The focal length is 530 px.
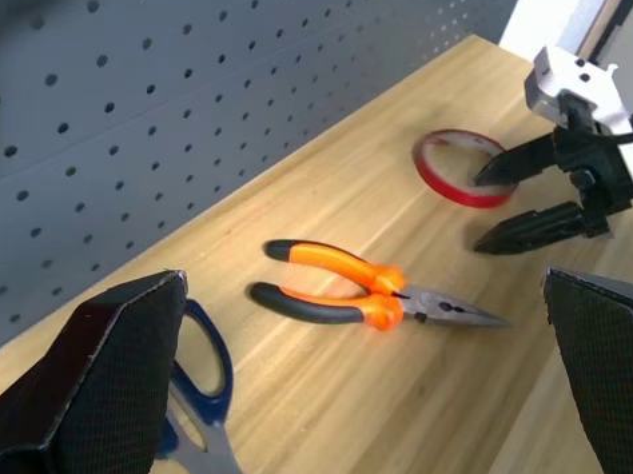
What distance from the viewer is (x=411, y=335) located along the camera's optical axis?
0.31 metres

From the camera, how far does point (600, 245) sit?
38.6 cm

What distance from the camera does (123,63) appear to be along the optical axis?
0.24 m

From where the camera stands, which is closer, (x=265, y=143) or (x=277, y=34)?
(x=277, y=34)

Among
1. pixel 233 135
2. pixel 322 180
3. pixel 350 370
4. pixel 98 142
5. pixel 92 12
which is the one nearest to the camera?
pixel 92 12

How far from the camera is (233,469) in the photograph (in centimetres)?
24.5

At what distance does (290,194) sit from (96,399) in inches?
12.28

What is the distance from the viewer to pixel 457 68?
1.735ft

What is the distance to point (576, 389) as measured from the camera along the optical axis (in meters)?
0.09

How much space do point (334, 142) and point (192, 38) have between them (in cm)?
17.9

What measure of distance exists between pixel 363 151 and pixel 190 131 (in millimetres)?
161

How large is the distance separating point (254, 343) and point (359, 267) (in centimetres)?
8.2

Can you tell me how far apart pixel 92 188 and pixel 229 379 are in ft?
0.40

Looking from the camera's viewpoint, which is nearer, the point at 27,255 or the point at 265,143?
the point at 27,255

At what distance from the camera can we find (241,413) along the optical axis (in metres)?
0.27

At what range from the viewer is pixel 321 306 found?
304 millimetres

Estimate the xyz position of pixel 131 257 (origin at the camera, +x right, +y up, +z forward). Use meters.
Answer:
(-0.112, -0.012, 0.318)

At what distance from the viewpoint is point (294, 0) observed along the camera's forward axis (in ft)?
1.01

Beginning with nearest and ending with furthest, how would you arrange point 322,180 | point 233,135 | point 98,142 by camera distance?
point 98,142, point 233,135, point 322,180

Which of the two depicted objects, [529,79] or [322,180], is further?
[322,180]

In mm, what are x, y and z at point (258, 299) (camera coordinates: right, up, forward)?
(-34, -37, 307)

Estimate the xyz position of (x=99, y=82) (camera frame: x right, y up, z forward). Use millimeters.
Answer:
(-96, 69, 233)

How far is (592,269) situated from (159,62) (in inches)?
12.25
